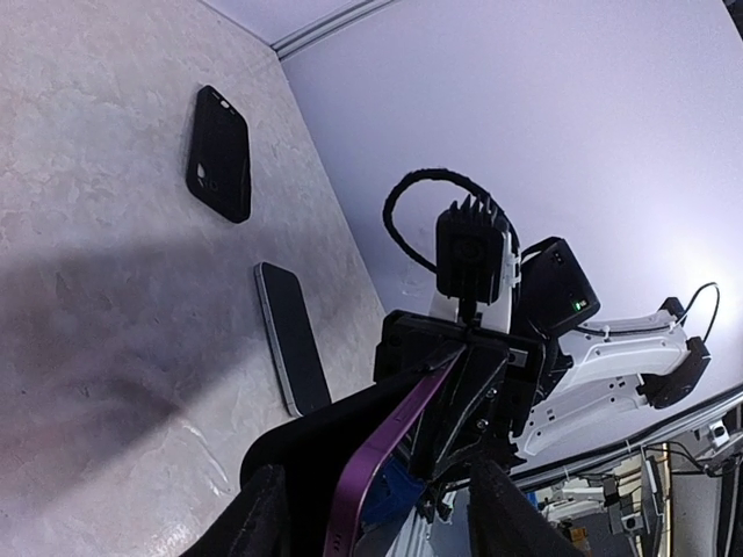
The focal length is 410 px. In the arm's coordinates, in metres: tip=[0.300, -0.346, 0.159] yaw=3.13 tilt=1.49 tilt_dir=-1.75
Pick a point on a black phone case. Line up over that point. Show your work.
Black phone case: pixel (217, 174)
Where the gripper would land: (85, 513)
Error right in the picture ≈ -0.035 m, ignoring height (the point only appears right of the landing spot because of the viewpoint)
Error up in the picture ≈ 0.295 m
Picture right, in the arm's axes = (cos(yaw), sin(yaw)) = (cos(3.13), sin(3.13)) = (-1.000, 0.012)
Picture up, in the arm's axes = (-sin(yaw), cos(yaw)) = (-0.012, -1.000)
Move = error right * picture right + error up * picture up = -0.035 * (-1.000, 0.012) + 0.295 * (-0.012, -1.000) = (0.031, -0.295) m
Target = tip + move = (0.300, -0.346) + (0.031, -0.295) = (0.331, -0.641) m
Distance to move = sqrt(0.031^2 + (-0.295)^2) = 0.297 m
Already lined up (within 0.02 m)? 0.297 >= 0.02, so no
